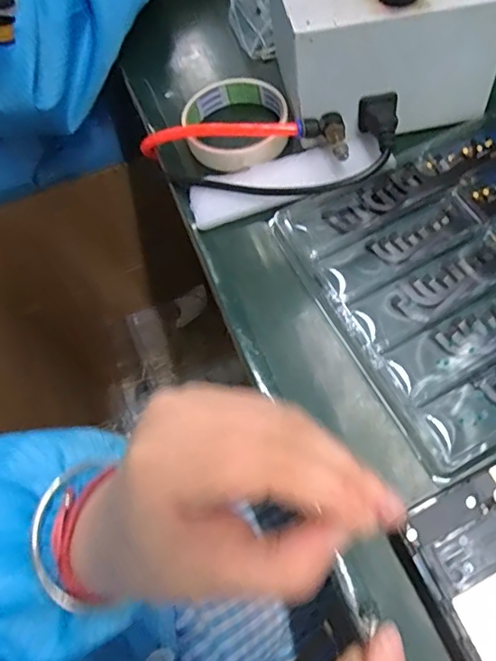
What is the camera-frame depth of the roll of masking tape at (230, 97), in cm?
42.4
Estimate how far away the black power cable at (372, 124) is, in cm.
38.4
